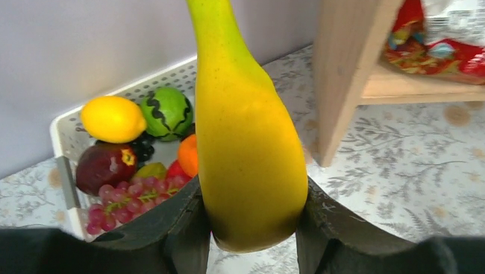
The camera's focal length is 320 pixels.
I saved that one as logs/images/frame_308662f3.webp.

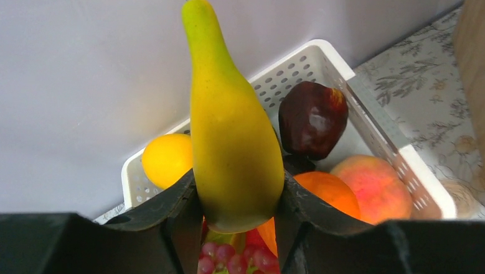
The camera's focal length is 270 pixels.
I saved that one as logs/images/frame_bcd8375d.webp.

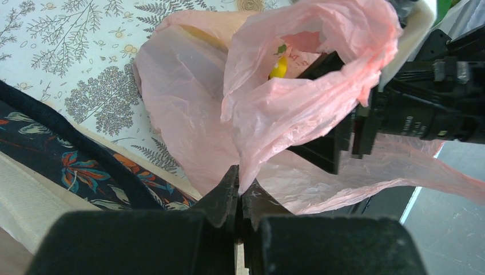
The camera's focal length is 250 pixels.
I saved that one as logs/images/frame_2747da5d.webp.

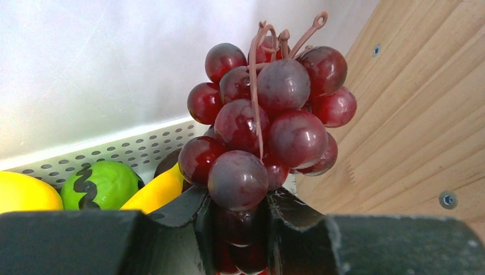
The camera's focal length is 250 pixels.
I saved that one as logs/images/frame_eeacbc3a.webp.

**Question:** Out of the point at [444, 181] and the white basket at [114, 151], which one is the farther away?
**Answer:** white basket at [114, 151]

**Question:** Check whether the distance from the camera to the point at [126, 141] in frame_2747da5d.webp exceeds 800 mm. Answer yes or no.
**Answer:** no

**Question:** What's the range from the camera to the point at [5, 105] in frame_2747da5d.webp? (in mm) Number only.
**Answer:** 284

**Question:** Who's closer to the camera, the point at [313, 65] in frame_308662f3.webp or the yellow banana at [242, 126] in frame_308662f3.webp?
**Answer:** yellow banana at [242, 126] in frame_308662f3.webp

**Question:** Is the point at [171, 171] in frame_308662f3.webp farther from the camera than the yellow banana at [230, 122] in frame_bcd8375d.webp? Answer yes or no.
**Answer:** yes

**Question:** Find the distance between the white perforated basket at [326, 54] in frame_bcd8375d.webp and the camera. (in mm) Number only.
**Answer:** 274

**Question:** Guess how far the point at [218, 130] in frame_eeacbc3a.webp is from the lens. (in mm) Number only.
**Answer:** 103

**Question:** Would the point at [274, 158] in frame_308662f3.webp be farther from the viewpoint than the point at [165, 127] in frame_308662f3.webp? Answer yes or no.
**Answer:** no

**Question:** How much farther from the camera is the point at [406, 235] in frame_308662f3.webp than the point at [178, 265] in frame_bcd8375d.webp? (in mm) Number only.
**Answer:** 359

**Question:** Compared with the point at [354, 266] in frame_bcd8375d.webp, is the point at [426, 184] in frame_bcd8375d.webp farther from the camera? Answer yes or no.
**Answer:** yes

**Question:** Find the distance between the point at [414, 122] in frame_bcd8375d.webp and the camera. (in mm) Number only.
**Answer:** 290

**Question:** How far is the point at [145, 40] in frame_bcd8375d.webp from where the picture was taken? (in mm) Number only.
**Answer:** 217

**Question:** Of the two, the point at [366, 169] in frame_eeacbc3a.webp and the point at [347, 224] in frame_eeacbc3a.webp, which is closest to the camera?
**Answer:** point at [347, 224] in frame_eeacbc3a.webp

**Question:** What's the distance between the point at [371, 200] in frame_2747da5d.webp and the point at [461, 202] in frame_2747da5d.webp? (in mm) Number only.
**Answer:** 166

